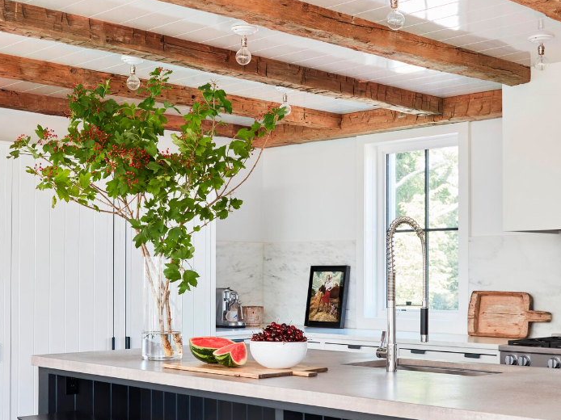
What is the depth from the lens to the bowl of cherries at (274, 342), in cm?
317.4
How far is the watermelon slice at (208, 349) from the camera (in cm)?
338.5
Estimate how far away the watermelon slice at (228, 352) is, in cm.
330.9
